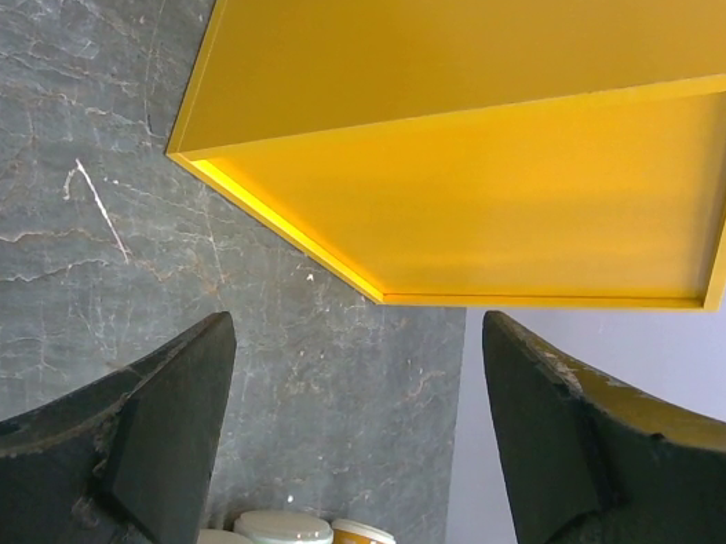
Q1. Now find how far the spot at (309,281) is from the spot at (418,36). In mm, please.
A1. 280

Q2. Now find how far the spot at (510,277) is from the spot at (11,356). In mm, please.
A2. 401

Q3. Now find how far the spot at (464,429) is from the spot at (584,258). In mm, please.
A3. 564

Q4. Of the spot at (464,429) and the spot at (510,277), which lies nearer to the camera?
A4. spot at (510,277)

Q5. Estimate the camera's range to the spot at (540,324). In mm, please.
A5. 939

